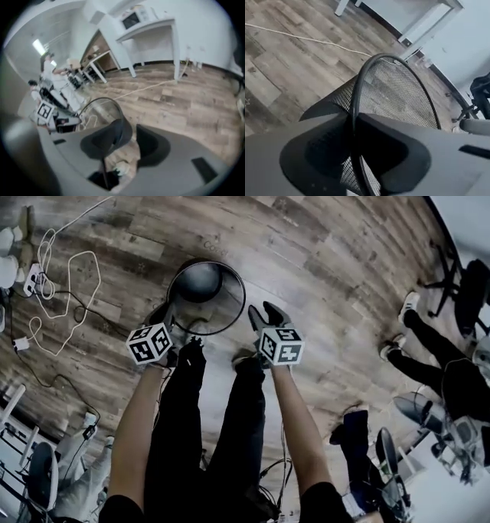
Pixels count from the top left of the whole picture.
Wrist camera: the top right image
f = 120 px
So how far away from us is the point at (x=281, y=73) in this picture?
approximately 46.0 centimeters
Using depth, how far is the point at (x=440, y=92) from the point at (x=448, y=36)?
approximately 72.3 centimeters
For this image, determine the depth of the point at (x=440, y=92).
approximately 148.2 centimeters
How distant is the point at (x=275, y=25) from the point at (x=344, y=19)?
approximately 63.7 centimeters
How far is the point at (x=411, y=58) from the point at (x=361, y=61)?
approximately 84.2 centimeters
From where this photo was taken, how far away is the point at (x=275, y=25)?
approximately 48.0 centimeters
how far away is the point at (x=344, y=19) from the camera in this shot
approximately 89.9 centimeters
